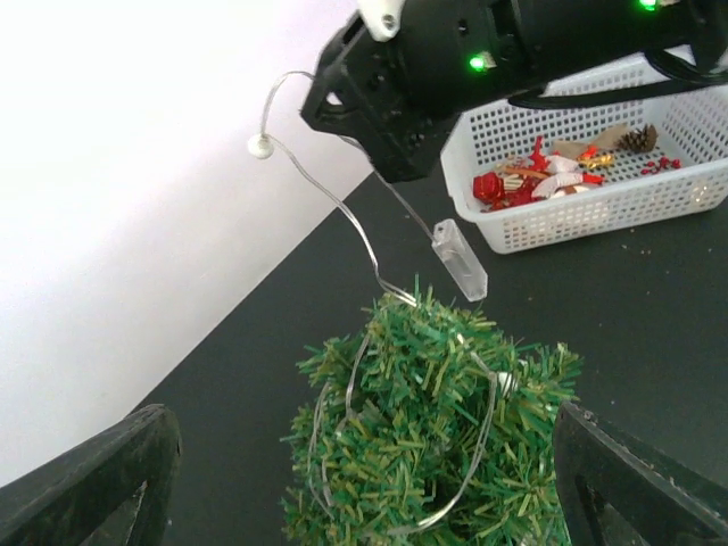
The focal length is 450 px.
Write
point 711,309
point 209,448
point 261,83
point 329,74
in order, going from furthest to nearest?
1. point 261,83
2. point 209,448
3. point 711,309
4. point 329,74

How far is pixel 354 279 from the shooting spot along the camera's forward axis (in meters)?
0.66

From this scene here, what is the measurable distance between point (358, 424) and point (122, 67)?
481 millimetres

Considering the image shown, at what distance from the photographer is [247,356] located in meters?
0.62

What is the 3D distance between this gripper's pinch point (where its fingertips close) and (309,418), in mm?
179

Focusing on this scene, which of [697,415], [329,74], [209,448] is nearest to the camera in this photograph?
[329,74]

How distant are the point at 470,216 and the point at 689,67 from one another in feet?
1.15

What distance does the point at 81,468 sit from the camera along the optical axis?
65 millimetres

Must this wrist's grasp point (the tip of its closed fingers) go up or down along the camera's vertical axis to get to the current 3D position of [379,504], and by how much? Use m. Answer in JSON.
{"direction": "down", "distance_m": 0.070}

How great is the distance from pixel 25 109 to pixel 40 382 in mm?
308

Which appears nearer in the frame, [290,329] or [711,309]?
[711,309]

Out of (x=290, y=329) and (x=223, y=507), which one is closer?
(x=223, y=507)

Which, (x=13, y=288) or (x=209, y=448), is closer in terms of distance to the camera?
(x=13, y=288)

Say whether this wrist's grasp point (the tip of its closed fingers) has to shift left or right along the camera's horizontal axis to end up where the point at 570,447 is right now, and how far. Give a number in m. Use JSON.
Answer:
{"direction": "right", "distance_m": 0.039}

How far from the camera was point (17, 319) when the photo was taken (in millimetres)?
486

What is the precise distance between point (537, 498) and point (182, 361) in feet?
1.87

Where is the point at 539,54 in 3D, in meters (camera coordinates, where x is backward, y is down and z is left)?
(-0.156, -0.079, -0.061)

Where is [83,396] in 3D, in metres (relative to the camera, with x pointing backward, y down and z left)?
(-0.566, 0.154, 0.362)

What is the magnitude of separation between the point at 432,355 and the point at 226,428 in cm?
39.9

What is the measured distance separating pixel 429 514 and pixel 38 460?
567 mm

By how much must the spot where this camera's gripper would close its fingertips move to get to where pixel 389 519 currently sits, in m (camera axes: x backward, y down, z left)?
(-0.106, 0.077, -0.010)

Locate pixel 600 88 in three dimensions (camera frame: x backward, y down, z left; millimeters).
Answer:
(-643, -274, -340)

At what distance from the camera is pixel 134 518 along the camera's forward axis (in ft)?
0.27

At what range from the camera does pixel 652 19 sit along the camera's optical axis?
13.5 centimetres

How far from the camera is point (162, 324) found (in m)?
0.62

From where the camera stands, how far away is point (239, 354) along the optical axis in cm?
62.7

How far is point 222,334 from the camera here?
664mm
